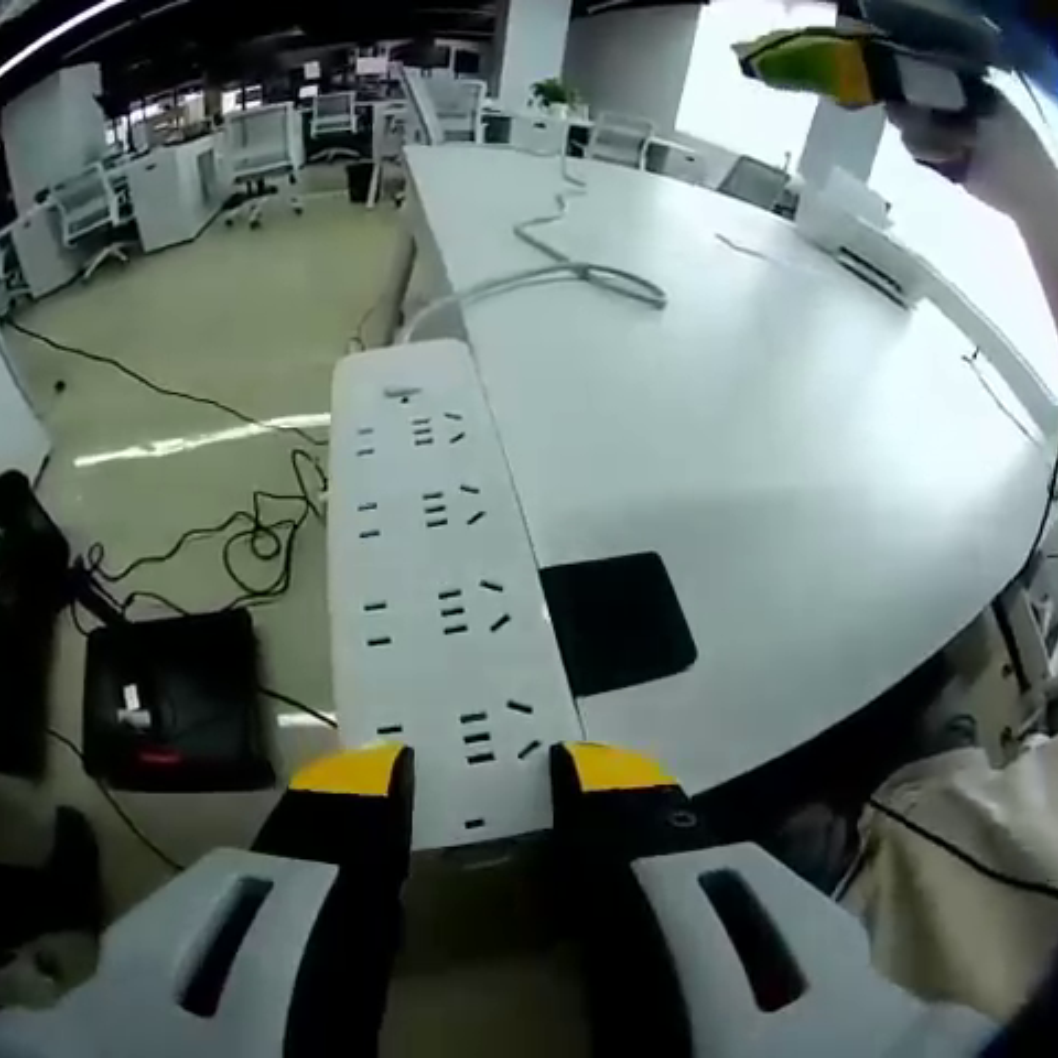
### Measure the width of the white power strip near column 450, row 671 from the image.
7.2 cm

